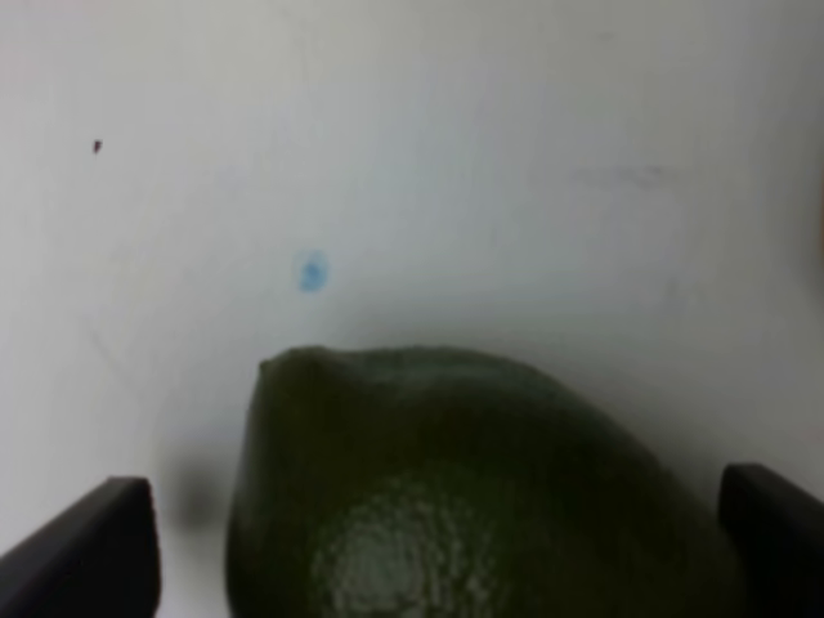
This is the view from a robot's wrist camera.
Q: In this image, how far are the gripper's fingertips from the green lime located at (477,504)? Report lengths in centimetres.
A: The gap is 3.8 cm.
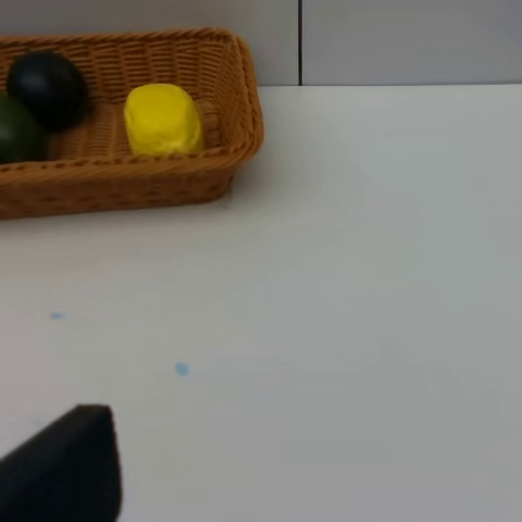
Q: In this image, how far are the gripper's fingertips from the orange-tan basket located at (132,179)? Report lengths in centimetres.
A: The gap is 42.3 cm.
